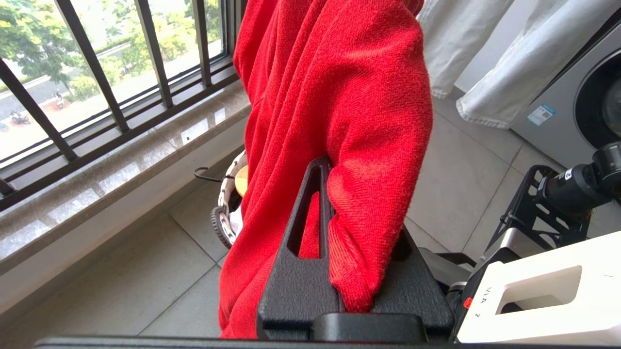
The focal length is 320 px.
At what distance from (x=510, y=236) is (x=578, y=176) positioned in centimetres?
18.6

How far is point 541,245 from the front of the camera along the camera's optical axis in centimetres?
62.3

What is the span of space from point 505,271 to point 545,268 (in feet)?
0.26

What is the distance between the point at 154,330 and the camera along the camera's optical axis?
86.2cm

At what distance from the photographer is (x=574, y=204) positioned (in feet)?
2.12

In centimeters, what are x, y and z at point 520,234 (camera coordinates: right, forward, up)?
(42.0, 62.3, -11.1)

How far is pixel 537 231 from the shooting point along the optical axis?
64.3 cm

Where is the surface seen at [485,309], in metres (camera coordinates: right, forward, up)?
(0.289, 0.512, -0.215)

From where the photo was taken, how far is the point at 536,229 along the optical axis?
2.188 feet

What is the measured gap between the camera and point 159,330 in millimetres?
865

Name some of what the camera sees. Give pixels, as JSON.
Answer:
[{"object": "garment", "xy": [339, 97]}, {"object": "washing machine", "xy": [582, 87]}]

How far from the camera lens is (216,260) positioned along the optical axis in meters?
0.98

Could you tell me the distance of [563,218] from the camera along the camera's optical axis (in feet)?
2.19
